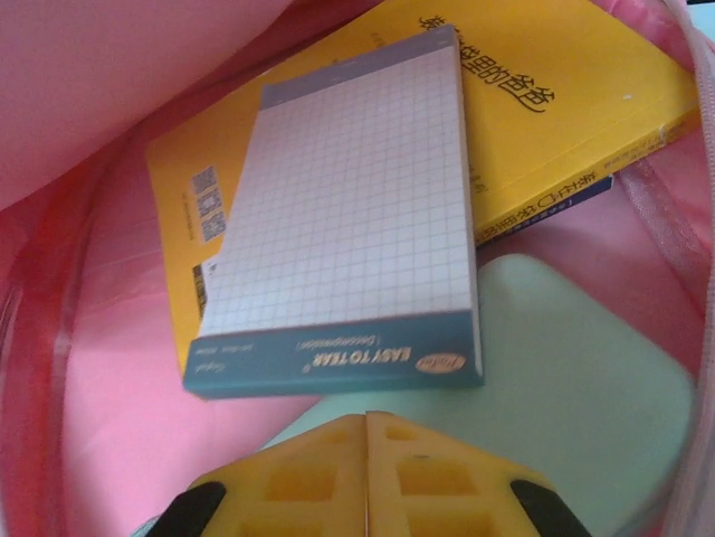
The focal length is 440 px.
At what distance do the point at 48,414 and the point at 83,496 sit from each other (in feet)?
0.156

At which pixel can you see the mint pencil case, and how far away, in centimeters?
(559, 369), 11.4 centimeters

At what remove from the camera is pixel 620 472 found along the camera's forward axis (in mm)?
101

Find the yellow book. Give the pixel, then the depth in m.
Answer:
(559,101), 0.153 m

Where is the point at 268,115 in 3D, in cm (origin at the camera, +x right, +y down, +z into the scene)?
(-4.1, -7.3, 20.5)

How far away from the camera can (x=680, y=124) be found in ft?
0.451

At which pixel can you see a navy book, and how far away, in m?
(570,199), 0.147 m

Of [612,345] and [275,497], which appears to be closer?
[275,497]

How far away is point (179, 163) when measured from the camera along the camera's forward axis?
0.228 meters

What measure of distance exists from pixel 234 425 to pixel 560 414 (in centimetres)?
12.6

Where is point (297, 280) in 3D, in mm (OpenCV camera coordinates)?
(-20, 2, 147)

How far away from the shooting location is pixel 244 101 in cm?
22.8

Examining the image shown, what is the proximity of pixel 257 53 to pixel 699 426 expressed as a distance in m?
0.264

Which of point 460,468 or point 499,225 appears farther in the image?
point 499,225

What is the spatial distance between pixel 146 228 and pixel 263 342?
15.5 cm

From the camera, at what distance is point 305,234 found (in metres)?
0.157

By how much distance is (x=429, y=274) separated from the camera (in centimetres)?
12.8

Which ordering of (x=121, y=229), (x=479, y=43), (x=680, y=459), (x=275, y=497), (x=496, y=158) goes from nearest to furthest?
1. (x=275, y=497)
2. (x=680, y=459)
3. (x=496, y=158)
4. (x=479, y=43)
5. (x=121, y=229)

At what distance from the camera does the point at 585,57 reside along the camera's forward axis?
157mm

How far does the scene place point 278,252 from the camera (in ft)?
0.516
